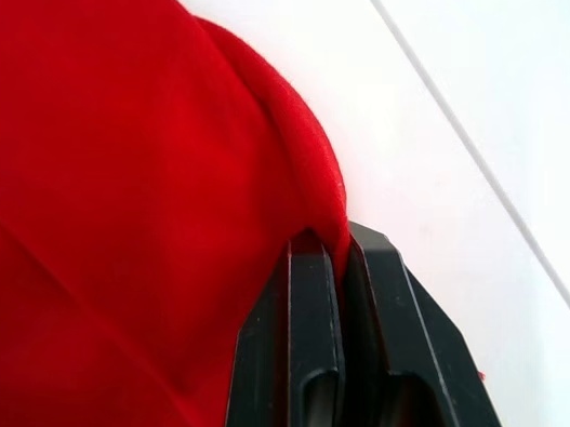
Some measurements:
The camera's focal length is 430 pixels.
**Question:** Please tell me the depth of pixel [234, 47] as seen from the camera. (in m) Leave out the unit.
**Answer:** 0.109

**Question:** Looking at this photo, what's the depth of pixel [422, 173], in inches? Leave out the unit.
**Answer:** 5.8

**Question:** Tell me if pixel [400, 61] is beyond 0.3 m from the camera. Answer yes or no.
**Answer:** no

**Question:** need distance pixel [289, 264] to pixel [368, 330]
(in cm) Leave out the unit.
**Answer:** 1.7

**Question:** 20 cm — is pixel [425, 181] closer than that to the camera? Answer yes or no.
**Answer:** yes

